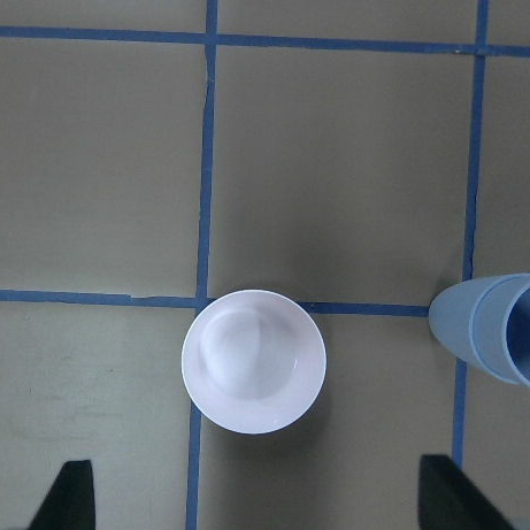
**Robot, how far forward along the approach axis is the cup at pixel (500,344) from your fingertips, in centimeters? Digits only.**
18.5

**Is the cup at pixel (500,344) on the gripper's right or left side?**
right

